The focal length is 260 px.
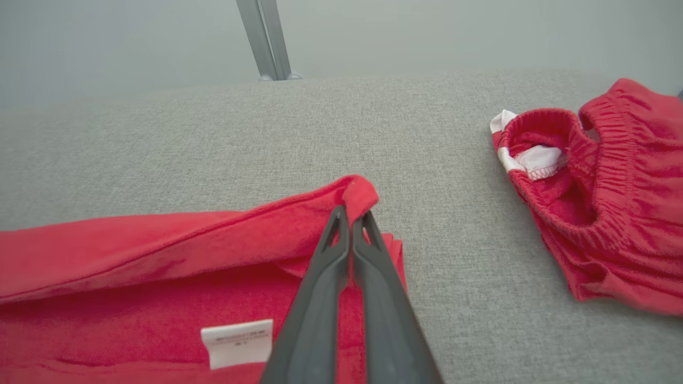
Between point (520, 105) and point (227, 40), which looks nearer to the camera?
point (520, 105)

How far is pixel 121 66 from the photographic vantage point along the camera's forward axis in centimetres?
60.1

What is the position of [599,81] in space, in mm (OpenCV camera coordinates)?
(306, -129, 299)

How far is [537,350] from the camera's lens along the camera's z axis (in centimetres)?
12.2

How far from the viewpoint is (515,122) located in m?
0.18

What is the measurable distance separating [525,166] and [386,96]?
0.15 m

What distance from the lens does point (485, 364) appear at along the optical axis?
12.0 centimetres

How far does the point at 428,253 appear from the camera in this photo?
0.15m

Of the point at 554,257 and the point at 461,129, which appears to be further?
the point at 461,129

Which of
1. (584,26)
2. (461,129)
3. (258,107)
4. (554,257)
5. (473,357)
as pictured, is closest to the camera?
(473,357)

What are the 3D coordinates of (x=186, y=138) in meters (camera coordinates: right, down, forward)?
(-0.144, -0.048, 0.240)

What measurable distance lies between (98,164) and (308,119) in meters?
0.19

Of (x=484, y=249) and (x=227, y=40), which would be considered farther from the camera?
(x=227, y=40)

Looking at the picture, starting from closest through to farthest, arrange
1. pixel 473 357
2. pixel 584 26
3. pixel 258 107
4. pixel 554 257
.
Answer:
pixel 473 357 < pixel 554 257 < pixel 258 107 < pixel 584 26

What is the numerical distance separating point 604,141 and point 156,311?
25.3cm

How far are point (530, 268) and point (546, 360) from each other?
0.152 feet

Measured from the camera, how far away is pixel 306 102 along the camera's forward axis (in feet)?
0.90

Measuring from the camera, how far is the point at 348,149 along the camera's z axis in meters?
0.22

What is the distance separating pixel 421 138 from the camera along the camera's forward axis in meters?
0.22

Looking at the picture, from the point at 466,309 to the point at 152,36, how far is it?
742 mm

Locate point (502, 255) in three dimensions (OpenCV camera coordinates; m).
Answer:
(0.093, 0.038, 0.152)

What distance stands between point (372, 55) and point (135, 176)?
1.661ft

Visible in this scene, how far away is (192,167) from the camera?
21.3 centimetres
